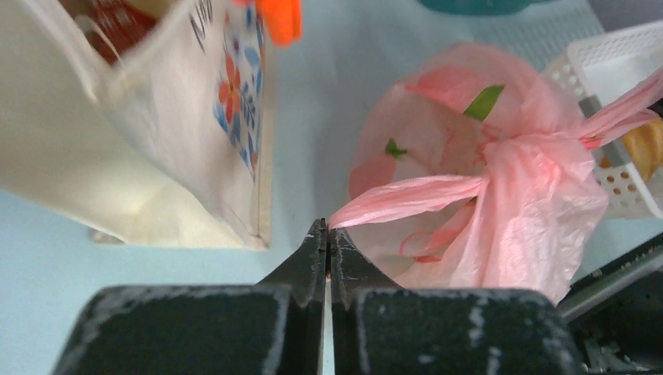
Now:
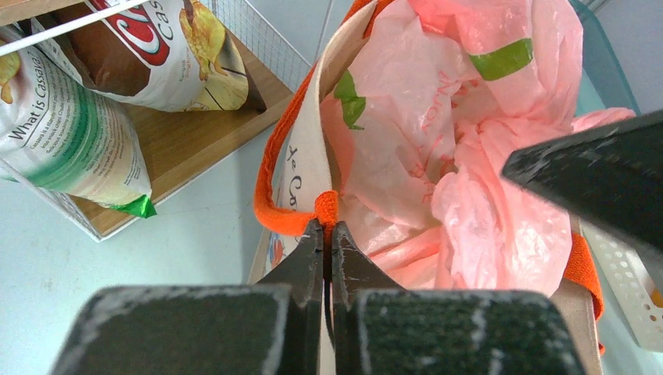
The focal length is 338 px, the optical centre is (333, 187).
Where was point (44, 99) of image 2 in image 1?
out of view
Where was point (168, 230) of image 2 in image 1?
out of view
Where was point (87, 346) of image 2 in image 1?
on the gripper
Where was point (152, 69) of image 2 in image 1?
out of view
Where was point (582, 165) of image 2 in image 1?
moved
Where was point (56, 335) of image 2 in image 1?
out of view
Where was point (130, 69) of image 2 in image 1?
out of view
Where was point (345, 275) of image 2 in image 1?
on the gripper
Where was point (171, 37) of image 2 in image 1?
out of view
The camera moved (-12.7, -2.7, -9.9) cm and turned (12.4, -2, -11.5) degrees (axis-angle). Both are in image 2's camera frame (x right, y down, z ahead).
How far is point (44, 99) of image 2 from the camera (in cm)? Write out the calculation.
Same point in image 1: out of view, so can't triangulate
Depth by eye ≈ 22.9 cm
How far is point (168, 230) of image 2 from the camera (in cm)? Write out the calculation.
Same point in image 1: out of view, so can't triangulate
Depth by eye ≈ 37.0 cm
